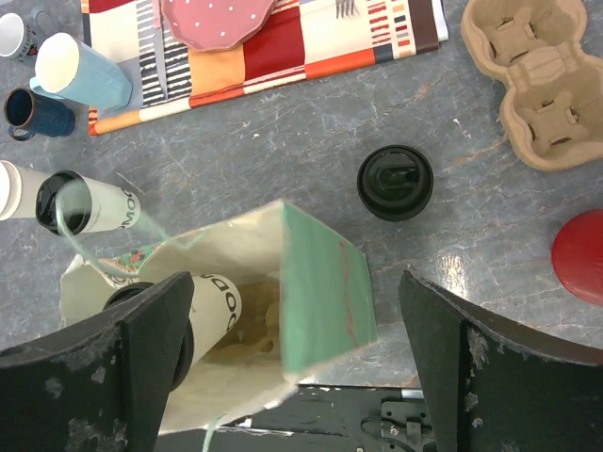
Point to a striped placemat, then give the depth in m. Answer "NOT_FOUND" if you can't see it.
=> (283, 47), 0.520 m
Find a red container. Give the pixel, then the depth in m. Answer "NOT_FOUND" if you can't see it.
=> (579, 254), 0.349 m
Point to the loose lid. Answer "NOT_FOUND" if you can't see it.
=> (395, 182)
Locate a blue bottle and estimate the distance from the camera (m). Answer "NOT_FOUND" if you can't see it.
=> NOT_FOUND
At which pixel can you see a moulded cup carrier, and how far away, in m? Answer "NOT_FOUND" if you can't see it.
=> (532, 75), 0.375 m
